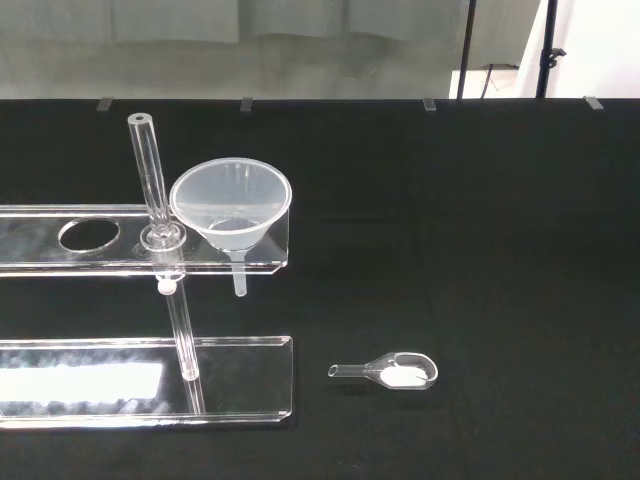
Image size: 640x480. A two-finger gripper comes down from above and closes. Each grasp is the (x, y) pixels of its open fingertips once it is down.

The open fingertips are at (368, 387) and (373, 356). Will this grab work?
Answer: Yes

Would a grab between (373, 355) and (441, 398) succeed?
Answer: Yes

